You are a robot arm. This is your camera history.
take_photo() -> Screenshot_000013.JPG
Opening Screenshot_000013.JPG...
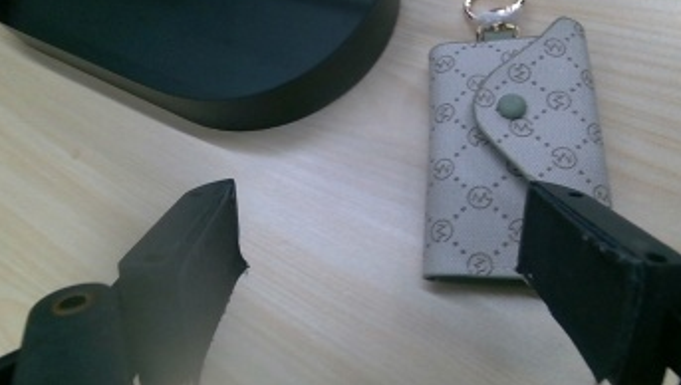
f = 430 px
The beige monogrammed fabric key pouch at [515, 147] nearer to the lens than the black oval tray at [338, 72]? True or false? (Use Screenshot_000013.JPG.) True.
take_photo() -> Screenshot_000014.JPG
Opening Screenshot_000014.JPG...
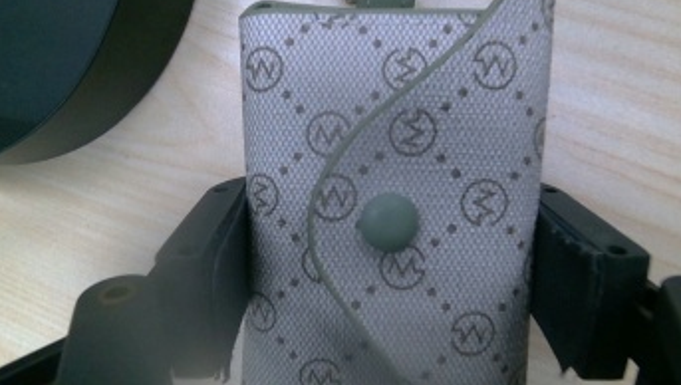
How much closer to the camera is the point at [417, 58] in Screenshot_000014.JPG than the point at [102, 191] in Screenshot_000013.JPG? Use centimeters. 14.7 cm.
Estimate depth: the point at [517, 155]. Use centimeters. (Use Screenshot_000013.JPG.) 15.1 cm.
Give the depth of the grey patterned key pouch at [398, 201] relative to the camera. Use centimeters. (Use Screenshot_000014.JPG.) 7.7 cm.
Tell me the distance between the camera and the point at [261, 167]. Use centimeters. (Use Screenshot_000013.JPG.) 20.6 cm.
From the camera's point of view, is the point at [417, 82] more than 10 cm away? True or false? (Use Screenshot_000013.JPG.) True.
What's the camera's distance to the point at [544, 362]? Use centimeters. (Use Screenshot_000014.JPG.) 13.0 cm.
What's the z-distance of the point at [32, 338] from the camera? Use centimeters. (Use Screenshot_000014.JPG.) 15.4 cm.
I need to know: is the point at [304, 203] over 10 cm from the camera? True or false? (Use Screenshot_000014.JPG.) False.
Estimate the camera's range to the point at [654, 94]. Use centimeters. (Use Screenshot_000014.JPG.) 11.7 cm.
